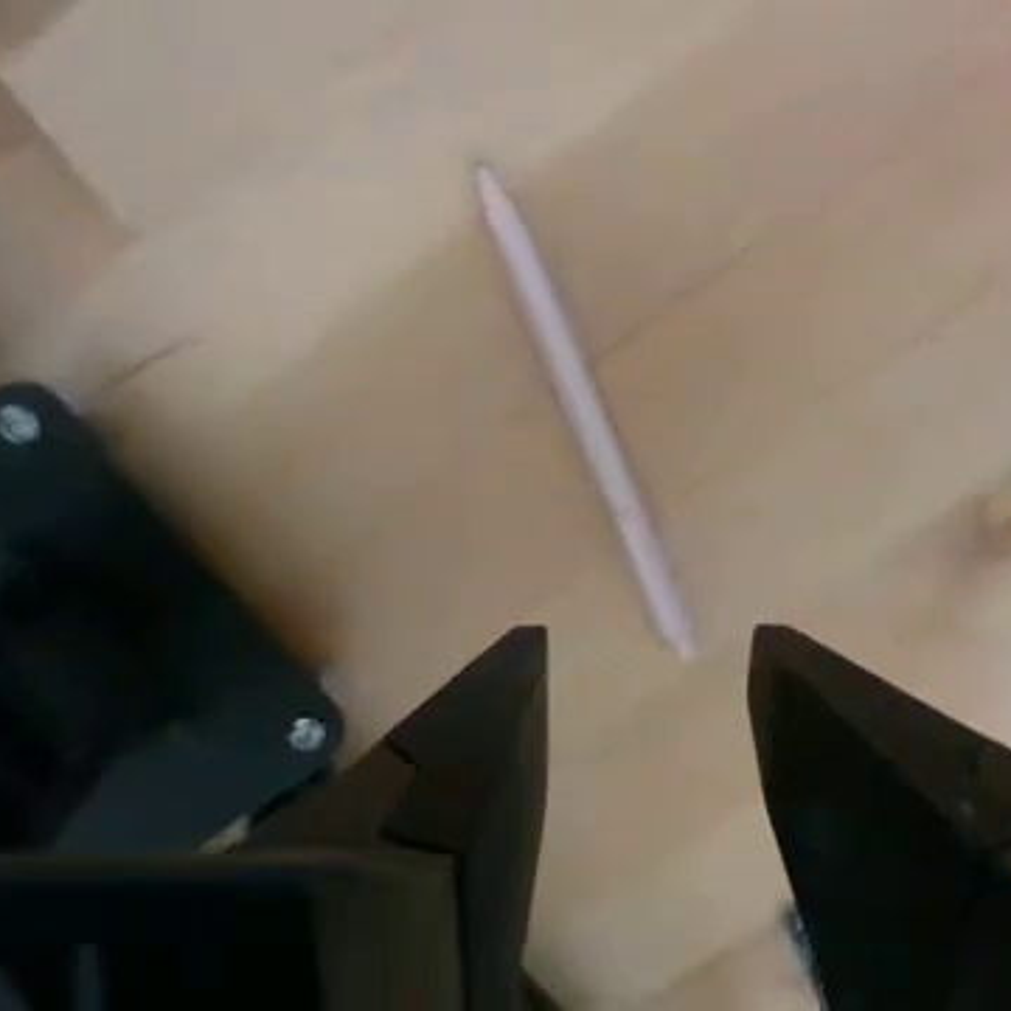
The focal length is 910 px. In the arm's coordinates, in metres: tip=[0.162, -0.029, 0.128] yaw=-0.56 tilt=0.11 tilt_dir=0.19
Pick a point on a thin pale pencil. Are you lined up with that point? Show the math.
Thin pale pencil: at (579, 408)
Where the gripper would land: (556, 442)
Offset right in the image ≈ 0.006 m
Offset up in the image ≈ 0.010 m
Image right, in the arm's axes = (cos(yaw), sin(yaw)) = (cos(-0.56), sin(-0.56)) = (0.847, -0.531)
Image up, in the arm's axes = (-sin(yaw), cos(yaw)) = (0.531, 0.847)
Move = offset right * image right + offset up * image up = 0.006 * (0.847, -0.531) + 0.010 * (0.531, 0.847) = (0.010, 0.005) m
Goal = tip + move = (0.162, -0.029) + (0.010, 0.005) = (0.172, -0.024) m
Length of the move = sqrt(0.010^2 + 0.005^2) = 0.011 m
Lined up (within 0.02 m)? 0.011 < 0.02, so yes
